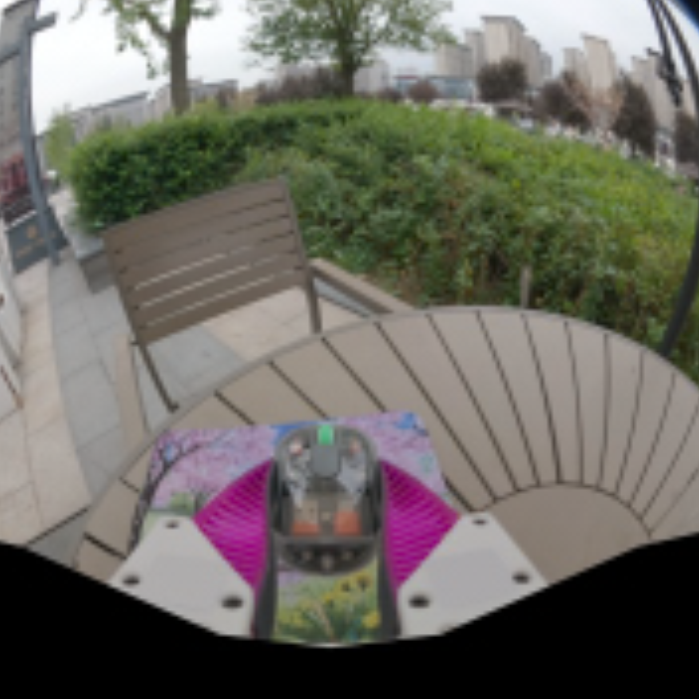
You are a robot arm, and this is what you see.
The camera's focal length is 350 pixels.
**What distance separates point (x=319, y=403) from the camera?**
35.7 cm

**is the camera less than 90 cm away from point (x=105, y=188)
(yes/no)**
No

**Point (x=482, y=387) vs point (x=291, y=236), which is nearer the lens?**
Point (x=482, y=387)

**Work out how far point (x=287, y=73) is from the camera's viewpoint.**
443.8 cm

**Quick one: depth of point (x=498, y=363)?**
39.3 cm

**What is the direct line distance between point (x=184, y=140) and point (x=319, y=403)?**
326.1 cm

